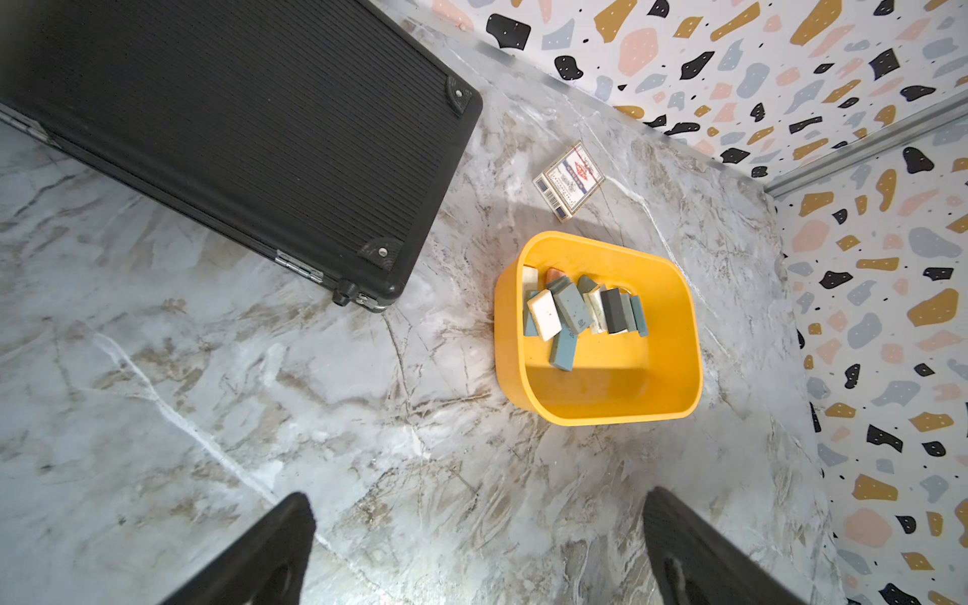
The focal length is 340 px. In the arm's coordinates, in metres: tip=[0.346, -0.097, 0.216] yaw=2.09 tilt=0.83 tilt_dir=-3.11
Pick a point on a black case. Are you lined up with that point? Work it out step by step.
Black case: at (284, 118)
Spot straight below the gripper: (360, 440)
Gap right in the image ≈ -0.076 m
Gap up in the image ≈ 0.202 m
Image right, in the arm's axes = (cos(yaw), sin(yaw)) = (cos(2.09), sin(2.09)) = (-0.496, 0.868)
Image up, in the arm's axes = (-sin(yaw), cos(yaw)) = (-0.868, -0.496)
Move = gap right × image right + gap up × image up = -0.076 × (-0.496, 0.868) + 0.202 × (-0.868, -0.496) = (-0.138, -0.166) m
New position = tip + move = (0.346, -0.097) + (-0.138, -0.166) = (0.208, -0.263) m
Length of the move = √((-0.138)² + (-0.166)²) = 0.216 m
Lined up (within 0.02 m)? 0.216 ≥ 0.02, so no
